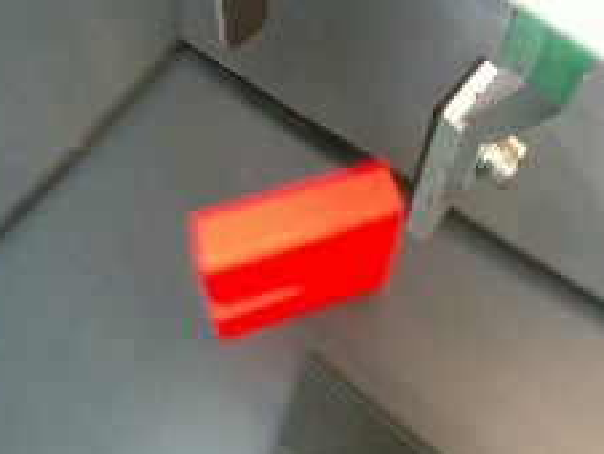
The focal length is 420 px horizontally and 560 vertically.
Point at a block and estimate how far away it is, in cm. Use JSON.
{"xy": [295, 252], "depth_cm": 20.1}
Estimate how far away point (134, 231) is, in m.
0.273
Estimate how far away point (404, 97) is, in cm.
27.8
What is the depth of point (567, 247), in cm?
24.5
